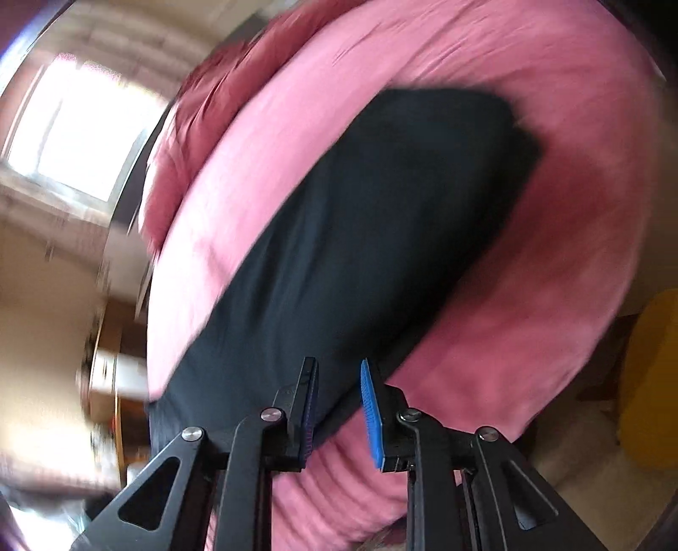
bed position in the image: (551, 254)
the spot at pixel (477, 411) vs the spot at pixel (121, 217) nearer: The spot at pixel (477, 411)
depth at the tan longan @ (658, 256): Not in the image
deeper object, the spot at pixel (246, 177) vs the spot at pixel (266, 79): The spot at pixel (266, 79)
